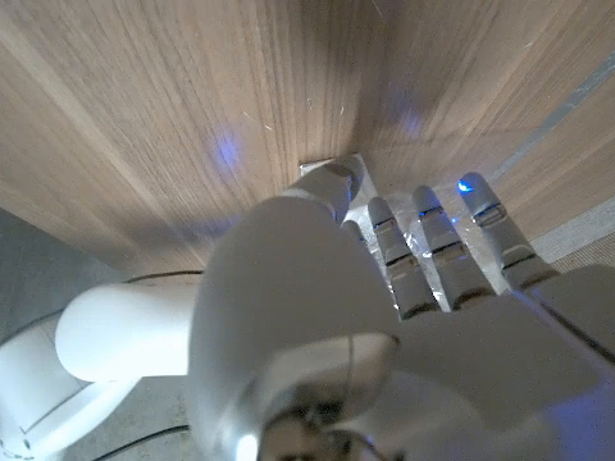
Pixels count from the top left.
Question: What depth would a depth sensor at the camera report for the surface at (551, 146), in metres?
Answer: Roughly 0.256 metres.

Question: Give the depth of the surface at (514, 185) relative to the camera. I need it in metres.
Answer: Roughly 0.313 metres.

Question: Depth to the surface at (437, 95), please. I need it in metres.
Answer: Roughly 0.190 metres.

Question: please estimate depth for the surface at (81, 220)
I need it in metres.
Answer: Roughly 0.273 metres.

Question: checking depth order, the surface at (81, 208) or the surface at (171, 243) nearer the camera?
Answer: The surface at (81, 208).

